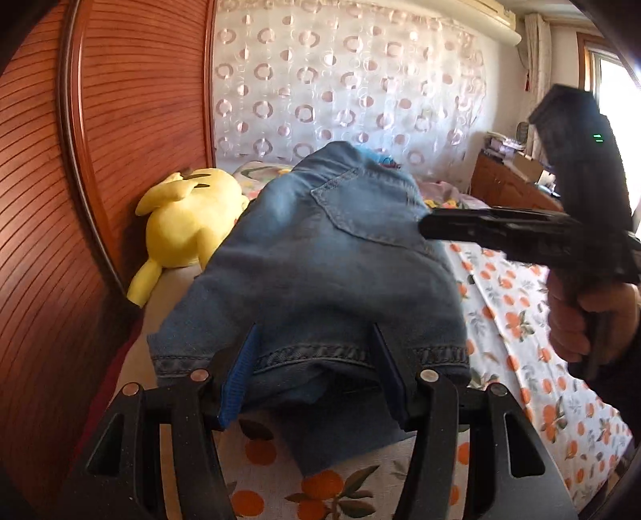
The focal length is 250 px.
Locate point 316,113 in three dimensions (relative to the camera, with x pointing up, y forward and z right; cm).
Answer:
(115.9, 157.8, 1.8)

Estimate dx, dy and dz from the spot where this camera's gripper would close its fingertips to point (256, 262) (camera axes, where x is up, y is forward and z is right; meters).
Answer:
(0.039, 0.008, -0.033)

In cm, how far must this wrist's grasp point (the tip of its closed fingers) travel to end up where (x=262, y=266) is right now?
4.7

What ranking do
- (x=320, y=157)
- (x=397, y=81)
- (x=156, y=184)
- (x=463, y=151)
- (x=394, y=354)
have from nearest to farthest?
1. (x=394, y=354)
2. (x=320, y=157)
3. (x=156, y=184)
4. (x=397, y=81)
5. (x=463, y=151)

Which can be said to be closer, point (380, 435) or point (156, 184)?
point (380, 435)

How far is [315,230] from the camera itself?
159 mm

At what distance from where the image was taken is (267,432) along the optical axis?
144mm

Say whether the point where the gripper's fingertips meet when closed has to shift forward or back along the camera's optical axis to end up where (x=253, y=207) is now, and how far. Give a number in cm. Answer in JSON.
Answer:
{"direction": "forward", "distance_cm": 5.3}

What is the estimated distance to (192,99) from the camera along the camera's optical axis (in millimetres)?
670

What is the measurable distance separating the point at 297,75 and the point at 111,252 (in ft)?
5.567

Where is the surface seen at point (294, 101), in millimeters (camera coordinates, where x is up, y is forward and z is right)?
(1231, 1513, -144)

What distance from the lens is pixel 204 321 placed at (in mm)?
116

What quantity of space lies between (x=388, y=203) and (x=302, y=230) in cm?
8.6

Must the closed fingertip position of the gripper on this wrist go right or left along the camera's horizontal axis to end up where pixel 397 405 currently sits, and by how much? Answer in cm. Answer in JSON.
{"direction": "right", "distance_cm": 2.7}

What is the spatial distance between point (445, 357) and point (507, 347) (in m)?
0.182

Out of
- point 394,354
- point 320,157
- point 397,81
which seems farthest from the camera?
point 397,81

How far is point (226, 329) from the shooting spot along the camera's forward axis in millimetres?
115

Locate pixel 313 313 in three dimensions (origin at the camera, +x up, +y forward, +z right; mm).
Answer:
(-21, 116, 0)

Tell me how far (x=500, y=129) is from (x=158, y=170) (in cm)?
251.3

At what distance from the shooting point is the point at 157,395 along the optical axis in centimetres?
6.4

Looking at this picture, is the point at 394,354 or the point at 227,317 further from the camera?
the point at 227,317

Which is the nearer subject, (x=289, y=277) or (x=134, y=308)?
(x=289, y=277)

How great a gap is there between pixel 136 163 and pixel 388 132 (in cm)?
178.2

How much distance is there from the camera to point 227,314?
120mm

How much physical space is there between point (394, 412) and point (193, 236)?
51.3cm

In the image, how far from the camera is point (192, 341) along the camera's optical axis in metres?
0.108

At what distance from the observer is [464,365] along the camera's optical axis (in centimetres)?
9.8
